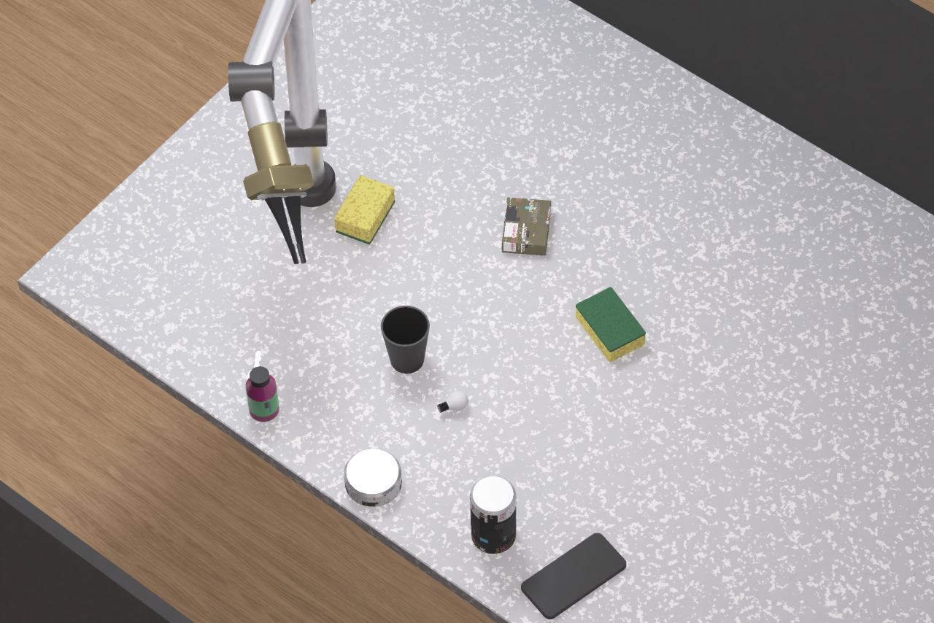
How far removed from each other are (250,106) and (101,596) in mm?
739

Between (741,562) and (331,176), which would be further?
(331,176)

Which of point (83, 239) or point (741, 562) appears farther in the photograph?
point (83, 239)

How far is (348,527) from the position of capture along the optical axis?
16.209 feet

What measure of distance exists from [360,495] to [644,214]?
0.686 metres

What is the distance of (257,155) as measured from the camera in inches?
159.02

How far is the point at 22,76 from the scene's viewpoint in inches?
217.44

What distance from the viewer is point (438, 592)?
15.959ft

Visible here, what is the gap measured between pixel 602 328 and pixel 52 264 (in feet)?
2.864

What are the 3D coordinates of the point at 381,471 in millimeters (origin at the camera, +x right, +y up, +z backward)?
(-126, -237, -4121)

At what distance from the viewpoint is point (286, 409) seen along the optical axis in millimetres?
4225

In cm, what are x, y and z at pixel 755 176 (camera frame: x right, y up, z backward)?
(46.1, 21.5, -445.7)

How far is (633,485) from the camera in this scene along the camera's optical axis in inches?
163.06

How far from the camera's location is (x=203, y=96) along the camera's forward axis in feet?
18.007

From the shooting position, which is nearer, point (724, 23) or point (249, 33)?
point (724, 23)

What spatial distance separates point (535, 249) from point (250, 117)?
1.833 feet

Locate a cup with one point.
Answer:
[406,338]

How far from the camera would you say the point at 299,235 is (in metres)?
4.046
